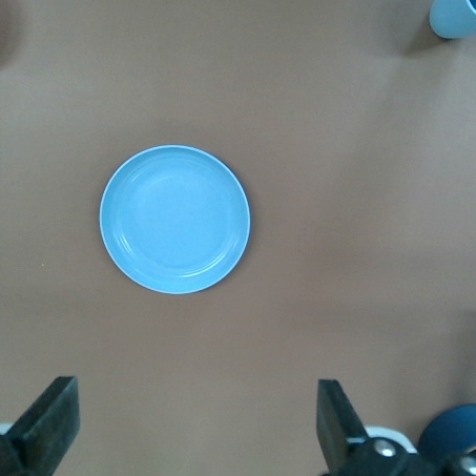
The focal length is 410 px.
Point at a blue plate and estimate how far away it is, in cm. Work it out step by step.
Pixel: (173, 207)
Edge pixels: (121, 166), (227, 272)
Apparent size = √((227 - 121)² + (272 - 166)²) = 150 px
True size ≈ 20.1 cm
Distance = focal length · true size / apparent size = 410 · 20.1 / 150 = 54.9 cm
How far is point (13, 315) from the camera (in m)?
0.596
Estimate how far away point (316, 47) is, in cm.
51.4
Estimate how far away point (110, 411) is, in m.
0.622
